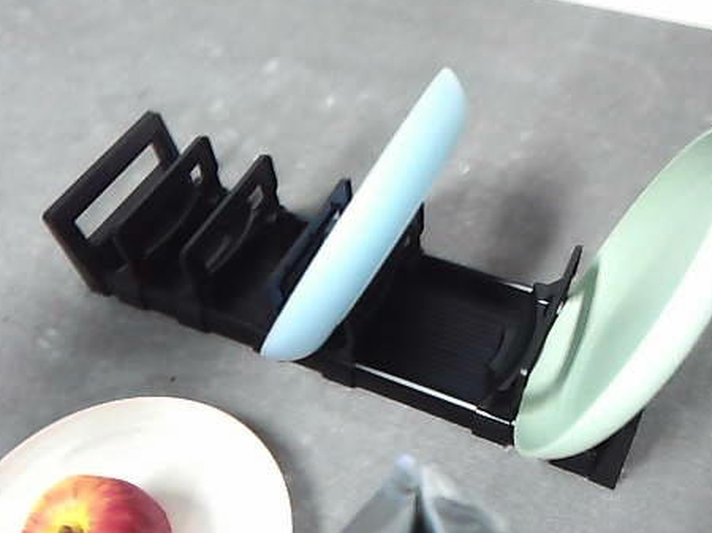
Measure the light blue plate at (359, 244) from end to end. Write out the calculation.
Physical size ~ 17.3 cm
Opposite edges: (283, 360), (461, 87)
Apparent size = sqrt((461 - 283)**2 + (360 - 87)**2) = 326 px
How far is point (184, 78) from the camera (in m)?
0.678
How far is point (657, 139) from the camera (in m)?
0.597
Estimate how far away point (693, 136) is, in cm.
59.6
